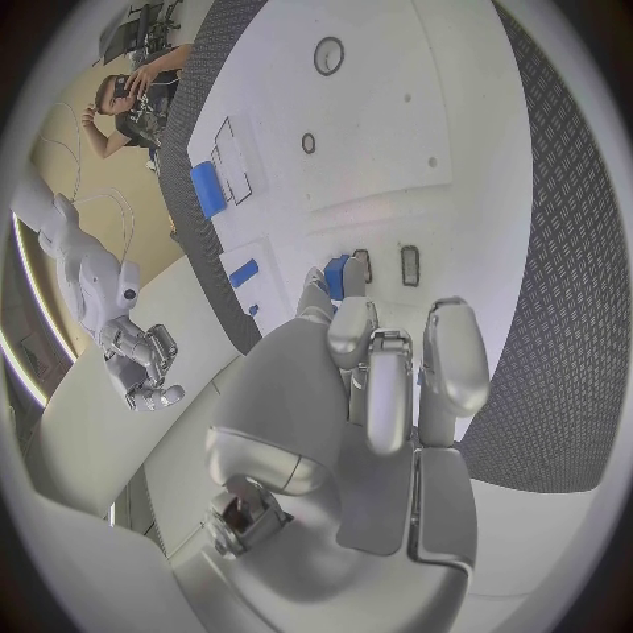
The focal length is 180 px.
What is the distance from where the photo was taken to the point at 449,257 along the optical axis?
0.09 m

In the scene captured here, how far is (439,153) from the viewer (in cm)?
6.7

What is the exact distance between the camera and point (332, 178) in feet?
0.37

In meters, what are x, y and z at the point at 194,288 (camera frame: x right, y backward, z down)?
(-0.920, -1.135, -0.182)

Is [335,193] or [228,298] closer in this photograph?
[335,193]

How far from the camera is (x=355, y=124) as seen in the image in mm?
84

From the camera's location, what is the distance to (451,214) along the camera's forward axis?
0.08 m

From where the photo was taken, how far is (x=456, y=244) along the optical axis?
0.09 metres

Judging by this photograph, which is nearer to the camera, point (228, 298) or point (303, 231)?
point (303, 231)

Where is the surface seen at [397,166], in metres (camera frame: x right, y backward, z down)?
(0.045, -0.084, -0.070)

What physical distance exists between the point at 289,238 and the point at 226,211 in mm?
128

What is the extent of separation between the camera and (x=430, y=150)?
69 mm

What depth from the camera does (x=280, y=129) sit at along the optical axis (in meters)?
0.12

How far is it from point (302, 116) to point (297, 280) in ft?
0.41

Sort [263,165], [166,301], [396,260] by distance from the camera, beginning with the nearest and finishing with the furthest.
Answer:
[396,260]
[263,165]
[166,301]

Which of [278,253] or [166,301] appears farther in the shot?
[166,301]

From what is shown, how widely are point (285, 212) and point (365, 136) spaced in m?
0.09

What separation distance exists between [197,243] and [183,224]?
0.08 m

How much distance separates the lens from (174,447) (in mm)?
910

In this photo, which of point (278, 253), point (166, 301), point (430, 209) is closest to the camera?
point (430, 209)

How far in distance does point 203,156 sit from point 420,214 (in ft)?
0.93

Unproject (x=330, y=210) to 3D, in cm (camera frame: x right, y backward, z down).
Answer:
(0.8, -12.6, -6.5)

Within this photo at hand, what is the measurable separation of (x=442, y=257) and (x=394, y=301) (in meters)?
0.04
